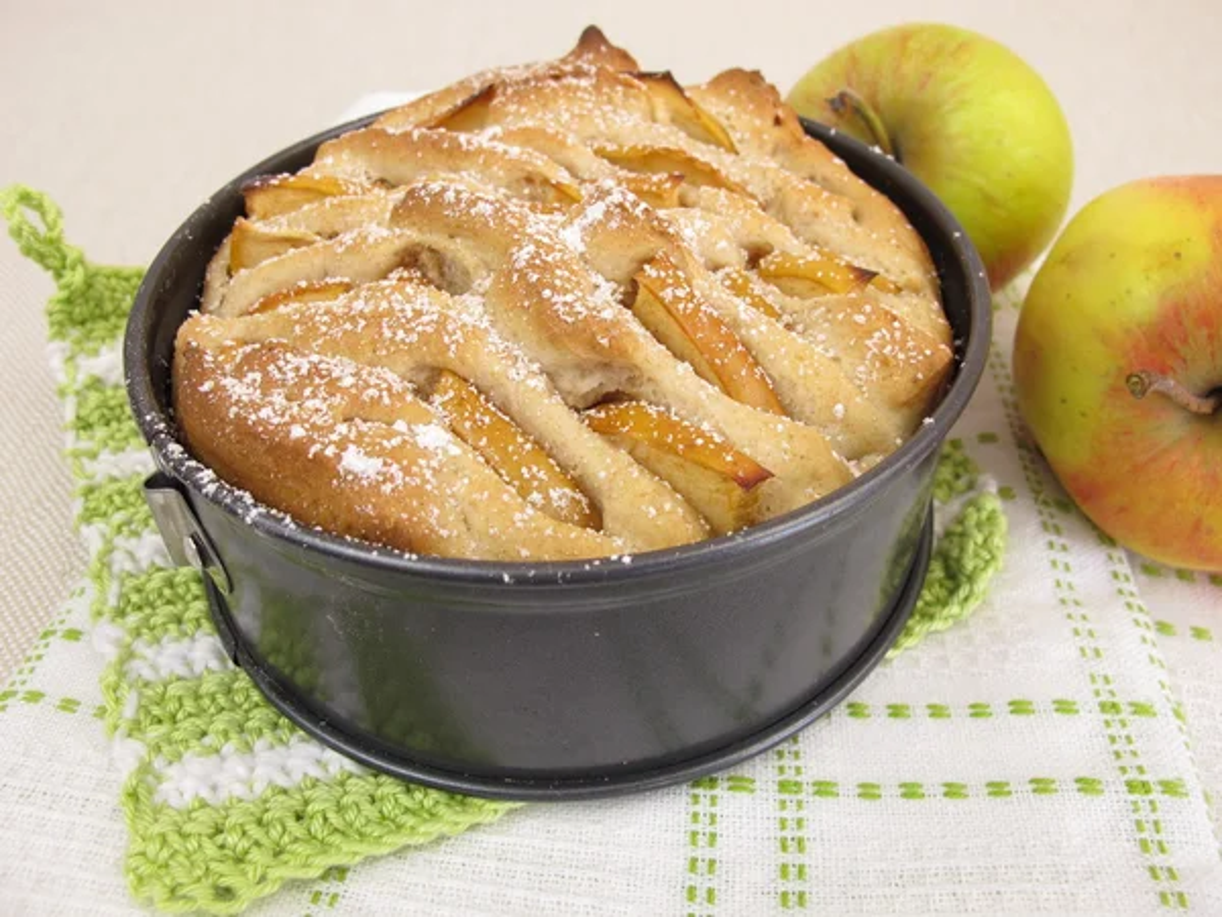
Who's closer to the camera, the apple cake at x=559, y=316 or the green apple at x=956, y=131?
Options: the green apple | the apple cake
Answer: the apple cake
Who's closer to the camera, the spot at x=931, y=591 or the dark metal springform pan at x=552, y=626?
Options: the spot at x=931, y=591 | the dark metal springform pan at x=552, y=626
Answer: the dark metal springform pan at x=552, y=626
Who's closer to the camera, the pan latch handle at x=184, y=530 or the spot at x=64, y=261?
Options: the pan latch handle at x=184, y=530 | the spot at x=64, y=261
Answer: the pan latch handle at x=184, y=530
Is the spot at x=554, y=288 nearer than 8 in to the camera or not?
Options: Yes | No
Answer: No
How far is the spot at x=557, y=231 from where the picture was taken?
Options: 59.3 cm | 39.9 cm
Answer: 39.9 cm
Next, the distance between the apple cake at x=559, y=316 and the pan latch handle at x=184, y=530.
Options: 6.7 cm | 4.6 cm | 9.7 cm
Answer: 9.7 cm
